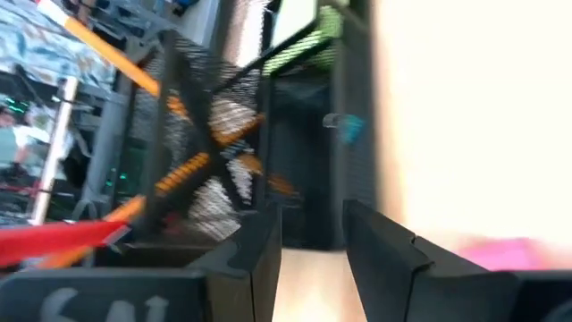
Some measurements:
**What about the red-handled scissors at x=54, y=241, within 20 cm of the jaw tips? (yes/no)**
Yes

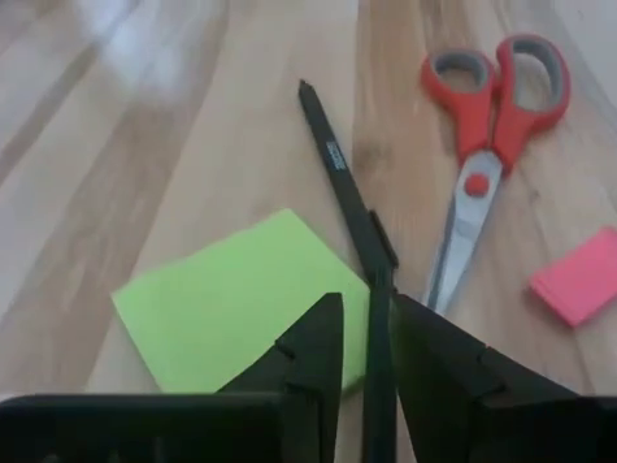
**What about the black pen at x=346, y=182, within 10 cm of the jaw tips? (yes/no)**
Yes

